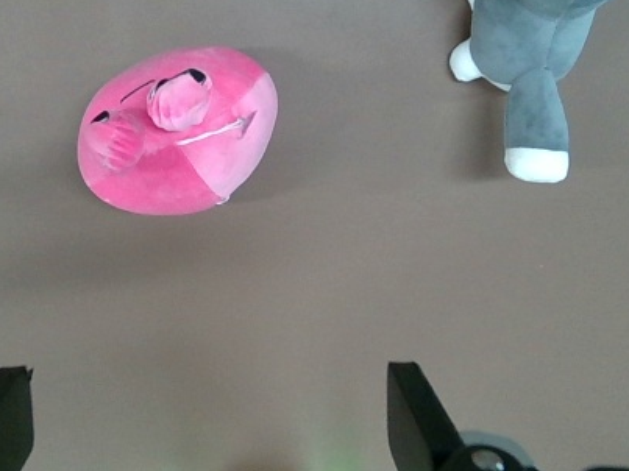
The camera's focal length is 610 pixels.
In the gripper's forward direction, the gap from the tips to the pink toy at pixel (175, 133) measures 31.5 cm.
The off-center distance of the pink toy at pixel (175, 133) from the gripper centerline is 4.4 cm to the left.
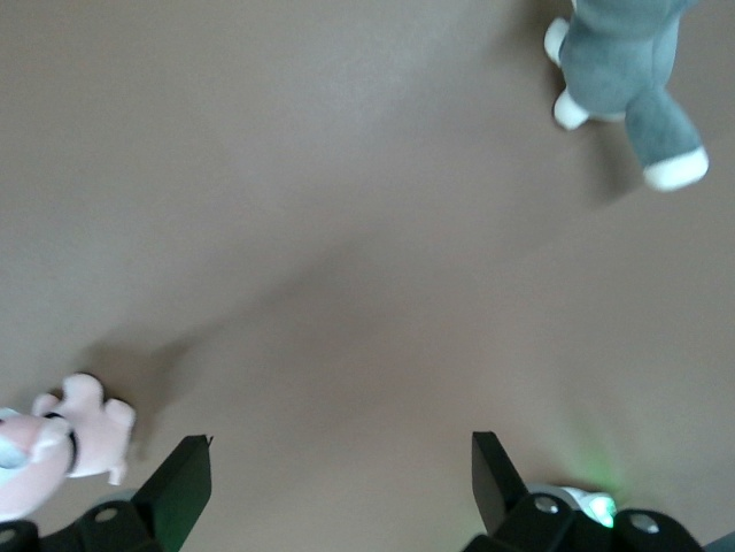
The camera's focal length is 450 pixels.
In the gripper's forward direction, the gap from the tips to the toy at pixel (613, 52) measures 27.0 cm.
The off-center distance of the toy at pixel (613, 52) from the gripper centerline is 23.8 cm to the right.
